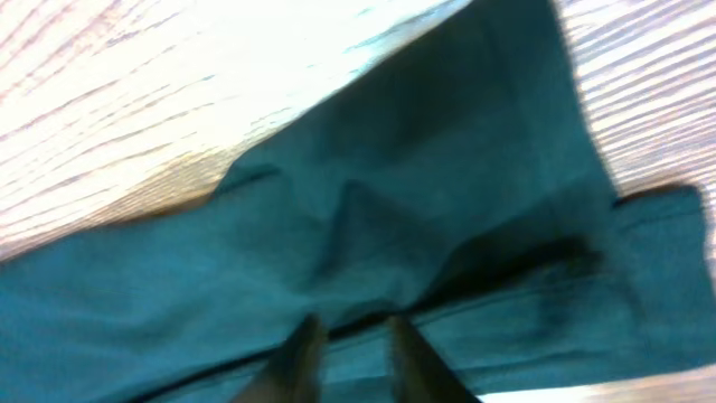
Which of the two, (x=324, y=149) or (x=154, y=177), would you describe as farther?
(x=154, y=177)

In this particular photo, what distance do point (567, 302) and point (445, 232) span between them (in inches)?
2.41

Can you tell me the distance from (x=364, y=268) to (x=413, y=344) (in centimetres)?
10.0

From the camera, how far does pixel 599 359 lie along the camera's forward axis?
0.571ft

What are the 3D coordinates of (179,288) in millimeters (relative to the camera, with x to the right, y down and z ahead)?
(-94, 47, 194)

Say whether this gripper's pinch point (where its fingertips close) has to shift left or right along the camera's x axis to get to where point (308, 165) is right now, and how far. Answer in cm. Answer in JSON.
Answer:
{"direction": "left", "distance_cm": 2.0}

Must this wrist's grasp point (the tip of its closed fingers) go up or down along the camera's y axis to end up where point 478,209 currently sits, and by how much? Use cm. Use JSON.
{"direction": "up", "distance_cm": 3.1}

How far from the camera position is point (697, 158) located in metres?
0.133

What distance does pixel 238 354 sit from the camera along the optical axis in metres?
0.213

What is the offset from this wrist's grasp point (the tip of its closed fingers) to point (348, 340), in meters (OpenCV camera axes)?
(-0.003, 0.039, 0.094)

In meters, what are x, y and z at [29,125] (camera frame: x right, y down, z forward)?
(-0.156, -0.036, 0.173)

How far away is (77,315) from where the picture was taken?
214mm

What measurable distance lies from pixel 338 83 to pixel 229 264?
0.102m

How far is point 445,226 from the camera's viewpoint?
162 mm

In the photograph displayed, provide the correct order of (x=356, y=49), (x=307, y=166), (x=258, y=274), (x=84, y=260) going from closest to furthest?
(x=356, y=49) → (x=307, y=166) → (x=258, y=274) → (x=84, y=260)

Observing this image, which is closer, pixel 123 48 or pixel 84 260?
pixel 123 48

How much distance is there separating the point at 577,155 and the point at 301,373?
5.15 inches

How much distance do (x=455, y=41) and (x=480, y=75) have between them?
0.049 feet

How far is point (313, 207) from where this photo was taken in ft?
0.542

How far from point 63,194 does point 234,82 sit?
12.0cm

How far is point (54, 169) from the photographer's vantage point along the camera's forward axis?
18.2cm

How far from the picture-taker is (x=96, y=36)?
0.148 metres

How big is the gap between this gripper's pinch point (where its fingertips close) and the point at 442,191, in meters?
0.080

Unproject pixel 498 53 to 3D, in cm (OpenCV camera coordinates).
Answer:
(5.1, -5.2, 12.8)

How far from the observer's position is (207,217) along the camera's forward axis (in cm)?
17.2

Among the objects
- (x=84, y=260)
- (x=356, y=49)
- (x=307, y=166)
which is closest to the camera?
(x=356, y=49)

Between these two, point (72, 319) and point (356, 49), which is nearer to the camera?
point (356, 49)
